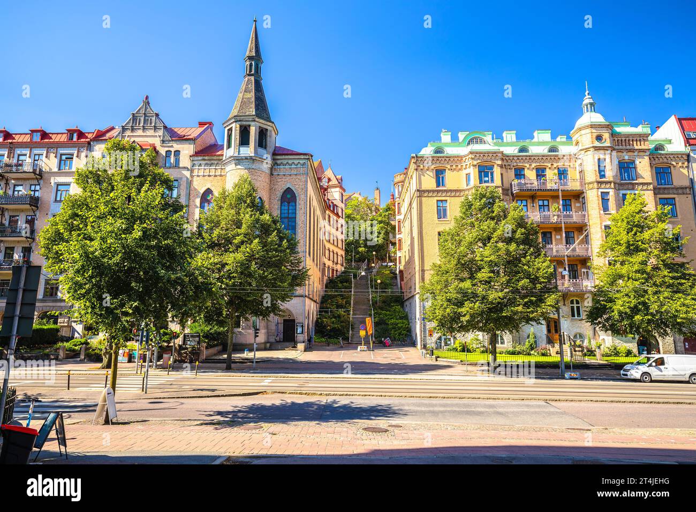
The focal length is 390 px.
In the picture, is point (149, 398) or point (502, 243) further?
point (502, 243)

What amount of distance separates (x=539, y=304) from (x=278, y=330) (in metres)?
23.2

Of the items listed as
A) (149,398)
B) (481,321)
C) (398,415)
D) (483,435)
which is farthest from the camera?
(481,321)

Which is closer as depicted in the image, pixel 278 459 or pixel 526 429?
pixel 278 459

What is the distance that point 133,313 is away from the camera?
11172mm

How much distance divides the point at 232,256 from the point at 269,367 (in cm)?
773

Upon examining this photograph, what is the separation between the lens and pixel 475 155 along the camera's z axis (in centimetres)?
3819

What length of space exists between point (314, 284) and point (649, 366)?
31.7 metres

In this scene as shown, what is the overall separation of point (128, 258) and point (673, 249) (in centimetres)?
3363

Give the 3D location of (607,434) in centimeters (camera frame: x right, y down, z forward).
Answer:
(689, 472, 1041)

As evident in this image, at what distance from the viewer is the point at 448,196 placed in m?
39.3

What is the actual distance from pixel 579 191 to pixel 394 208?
42.5m

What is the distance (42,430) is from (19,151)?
155 ft

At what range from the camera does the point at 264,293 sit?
25.7m

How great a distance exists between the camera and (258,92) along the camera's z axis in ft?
135

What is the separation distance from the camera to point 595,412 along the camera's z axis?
1346cm

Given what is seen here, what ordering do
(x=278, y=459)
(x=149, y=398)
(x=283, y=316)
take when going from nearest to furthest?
(x=278, y=459), (x=149, y=398), (x=283, y=316)

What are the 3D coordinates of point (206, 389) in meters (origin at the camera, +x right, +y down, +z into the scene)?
(-6.14, 5.79, 17.09)

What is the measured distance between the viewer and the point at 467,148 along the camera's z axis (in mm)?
39938

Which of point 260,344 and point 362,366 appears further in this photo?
point 260,344

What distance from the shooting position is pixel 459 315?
1013 inches

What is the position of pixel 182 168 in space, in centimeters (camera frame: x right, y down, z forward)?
(-1704, -895, 4038)

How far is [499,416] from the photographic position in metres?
12.6
